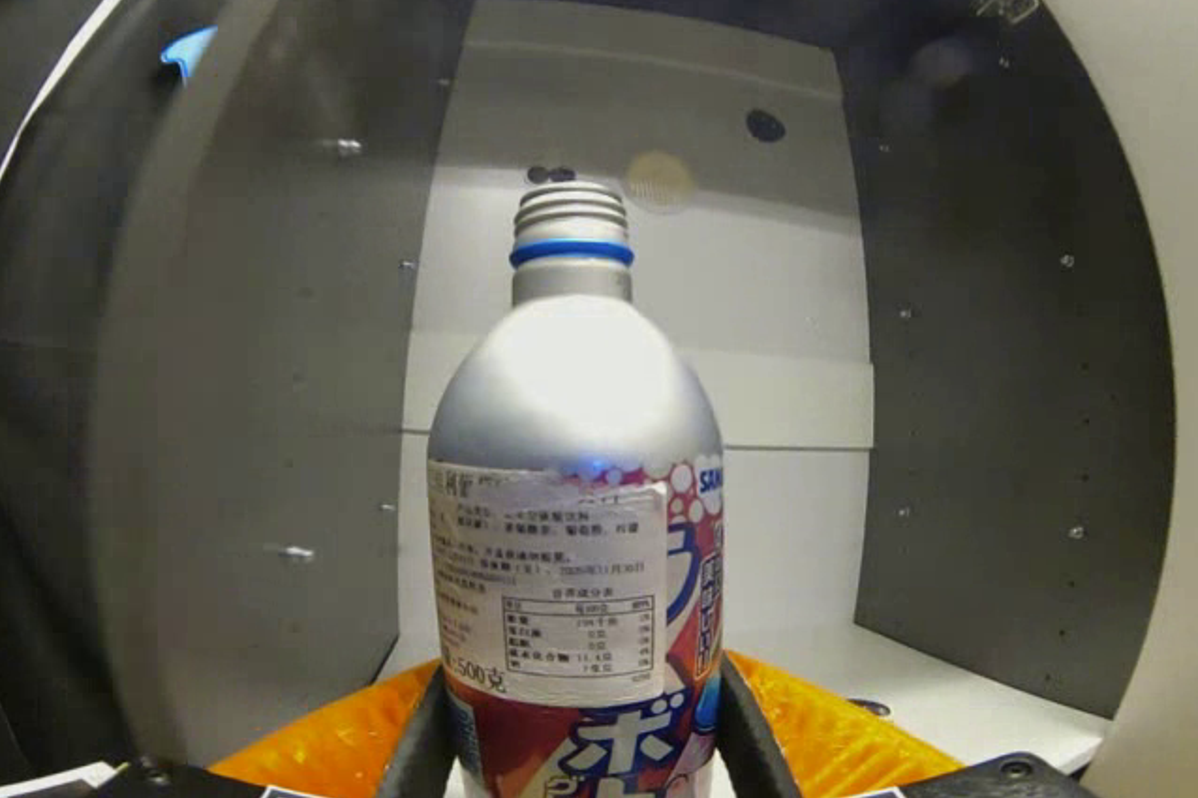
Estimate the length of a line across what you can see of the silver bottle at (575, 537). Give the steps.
Real span ≈ 5.1 cm
Endpoints: (430, 537), (723, 537)
Apparent span = 723 − 430 = 293 px
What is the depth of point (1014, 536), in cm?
27.5
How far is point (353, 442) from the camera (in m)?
0.261
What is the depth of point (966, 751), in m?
0.186
